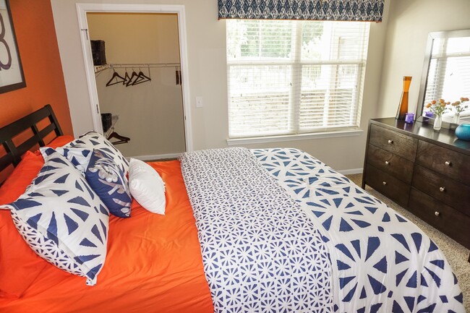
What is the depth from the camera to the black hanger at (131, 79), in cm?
463.7
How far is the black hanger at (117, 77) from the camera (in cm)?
458.2
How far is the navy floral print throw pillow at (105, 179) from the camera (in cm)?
172.4
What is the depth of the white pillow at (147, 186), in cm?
182.2
